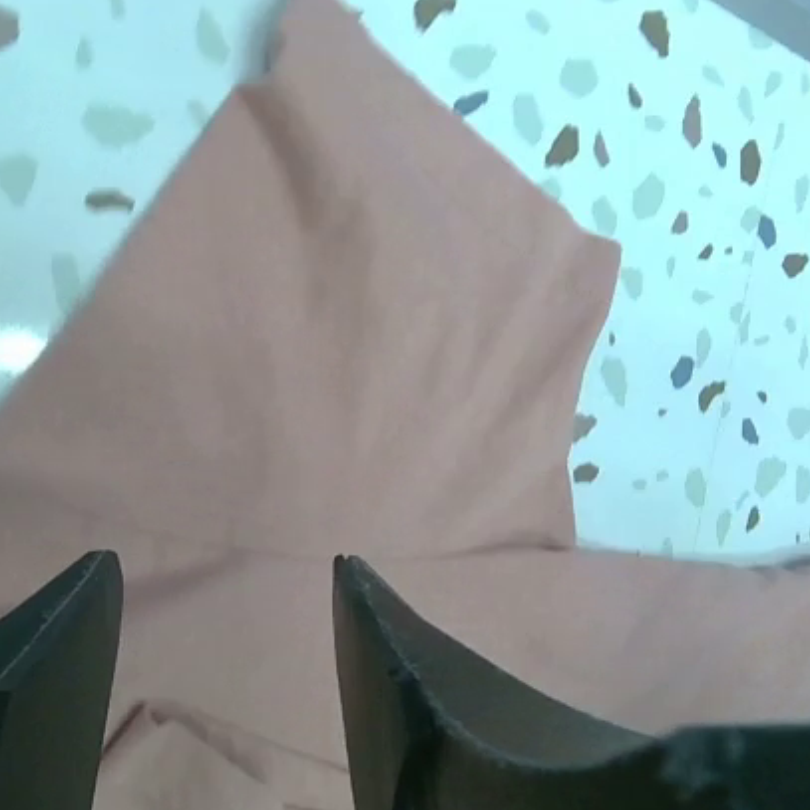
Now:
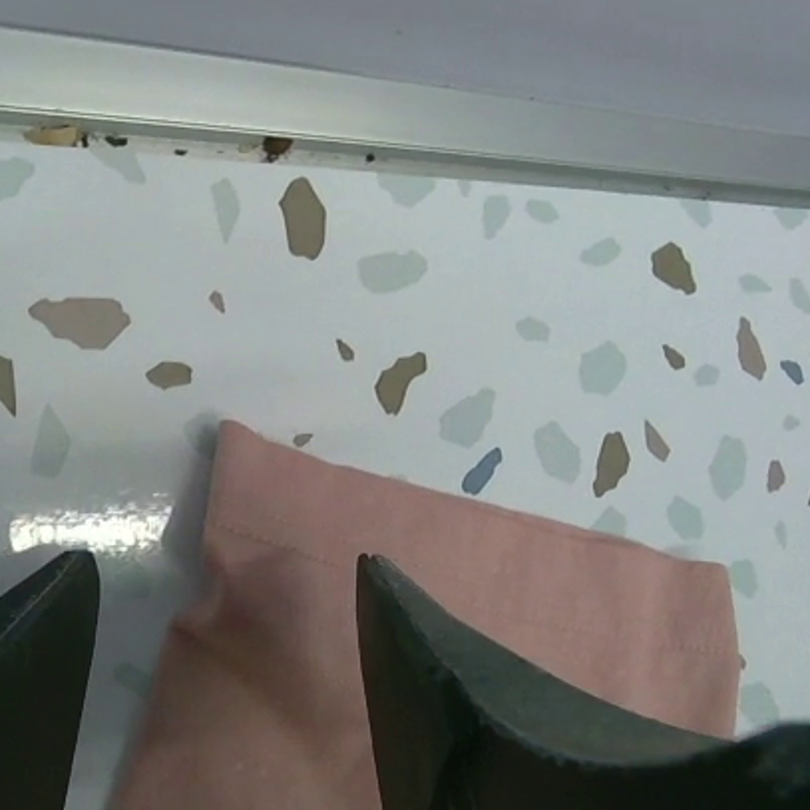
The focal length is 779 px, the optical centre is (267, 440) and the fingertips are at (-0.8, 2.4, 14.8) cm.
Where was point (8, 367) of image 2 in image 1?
out of view
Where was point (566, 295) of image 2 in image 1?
[569, 9]
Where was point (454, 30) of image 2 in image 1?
out of view
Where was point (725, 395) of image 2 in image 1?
[663, 144]
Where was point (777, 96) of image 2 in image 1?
out of view
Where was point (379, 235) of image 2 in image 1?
out of view
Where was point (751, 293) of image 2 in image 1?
[708, 81]
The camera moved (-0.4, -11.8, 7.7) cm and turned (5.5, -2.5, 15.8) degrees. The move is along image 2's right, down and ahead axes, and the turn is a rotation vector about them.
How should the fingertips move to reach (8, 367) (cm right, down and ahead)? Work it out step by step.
In image 1: out of view, so can't triangulate
Depth ≈ 16.1 cm
Right of the camera = (x - centre x) × depth / focal length = (8 - 267) × 16.1 / 779 = -5.4 cm
Down from the camera = (y - centre y) × depth / focal length = (367 - 440) × 16.1 / 779 = -1.5 cm
Offset = (right, down, depth) - fingertips = (-5.4, -1.5, 16.1) - (-0.8, 2.4, 14.8) = (-4.6, -3.9, 1.3) cm
Is that point where the fingertips would close? no
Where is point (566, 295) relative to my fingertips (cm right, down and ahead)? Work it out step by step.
In image 1: (569, 9)
Lens distortion: small
Without the rotation = (569, 9) rotated by (-5.5, 2.5, -15.8) degrees = (477, 29)
Disparity in y = 29 - 295 = -266 px
Pixels from centre = 29 - 440 = -411 px
Depth = (focal length × move down - pixels from centre × move ahead) / disparity = (779 × (-11.8) - (-411) × 7.7) / (-266) = (-9192.2 - (-3164.7)) / (-266) = -6027.5 / (-266) = 22.7 cm
Right of the camera = (x - centre x) × depth / focal length = (566 - 267) × 22.7 / 779 = 8.7 cm
Down from the camera = (y - centre y) × depth / focal length = (295 - 440) × 22.7 / 779 = -4.2 cm
Offset = (right, down, depth) - fingertips = (8.7, -4.2, 22.7) - (-0.8, 2.4, 14.8) = (9.5, -6.6, 7.9) cm
Is that point where the fingertips would close? no
